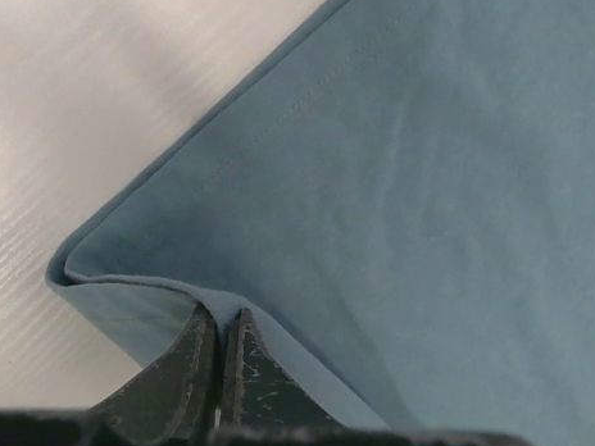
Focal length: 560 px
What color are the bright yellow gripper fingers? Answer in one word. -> Black
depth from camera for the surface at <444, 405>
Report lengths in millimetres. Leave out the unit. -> 309
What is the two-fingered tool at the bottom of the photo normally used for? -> Gripping and holding objects
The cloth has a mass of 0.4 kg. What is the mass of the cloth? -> 0.4 kg
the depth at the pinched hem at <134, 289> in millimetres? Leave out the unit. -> 194
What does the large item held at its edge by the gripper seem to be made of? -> Fabric
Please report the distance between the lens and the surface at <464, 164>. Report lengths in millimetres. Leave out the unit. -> 257
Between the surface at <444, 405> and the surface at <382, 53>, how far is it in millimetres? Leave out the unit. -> 195
